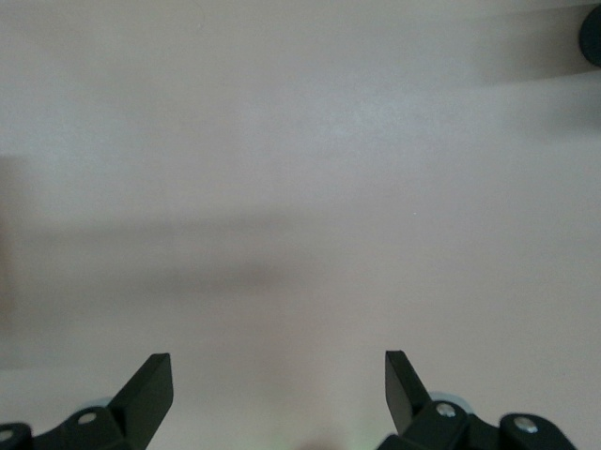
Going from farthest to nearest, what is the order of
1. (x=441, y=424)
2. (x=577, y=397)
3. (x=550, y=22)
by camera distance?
(x=577, y=397), (x=550, y=22), (x=441, y=424)

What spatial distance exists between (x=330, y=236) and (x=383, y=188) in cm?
11.8

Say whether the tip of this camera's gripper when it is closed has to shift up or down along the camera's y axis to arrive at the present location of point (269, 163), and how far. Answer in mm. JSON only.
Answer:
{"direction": "up", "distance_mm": 162}

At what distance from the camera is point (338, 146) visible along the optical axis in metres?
0.585

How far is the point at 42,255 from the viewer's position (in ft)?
2.066

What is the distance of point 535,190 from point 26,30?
33.42 inches

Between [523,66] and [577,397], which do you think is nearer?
[523,66]

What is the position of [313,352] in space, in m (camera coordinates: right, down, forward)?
(0.019, 0.225, 0.650)

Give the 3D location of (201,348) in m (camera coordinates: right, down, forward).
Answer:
(-0.183, 0.220, 0.654)

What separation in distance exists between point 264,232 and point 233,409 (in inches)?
13.51

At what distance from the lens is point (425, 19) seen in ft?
1.796

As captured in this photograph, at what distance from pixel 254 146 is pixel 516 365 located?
0.601 metres

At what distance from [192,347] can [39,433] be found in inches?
14.13

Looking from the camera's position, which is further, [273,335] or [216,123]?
[273,335]

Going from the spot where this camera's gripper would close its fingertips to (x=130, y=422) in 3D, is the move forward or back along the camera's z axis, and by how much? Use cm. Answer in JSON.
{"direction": "back", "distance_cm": 4.8}

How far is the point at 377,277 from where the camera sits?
2.043 ft

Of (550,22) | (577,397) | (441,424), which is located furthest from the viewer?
(577,397)

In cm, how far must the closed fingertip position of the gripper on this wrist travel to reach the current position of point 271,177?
45.6

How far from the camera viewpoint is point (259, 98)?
0.574 m

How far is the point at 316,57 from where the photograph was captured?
0.561 m

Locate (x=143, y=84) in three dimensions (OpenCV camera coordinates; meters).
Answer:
(-0.254, -0.226, 0.574)

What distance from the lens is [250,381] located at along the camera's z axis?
663 mm

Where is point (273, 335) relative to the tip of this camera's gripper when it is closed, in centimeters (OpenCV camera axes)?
(-4.1, 13.4, 48.2)

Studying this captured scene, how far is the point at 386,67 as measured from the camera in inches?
22.08

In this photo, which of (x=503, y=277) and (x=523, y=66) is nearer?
(x=523, y=66)

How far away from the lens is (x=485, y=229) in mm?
603

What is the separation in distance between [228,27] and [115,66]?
7.46 inches
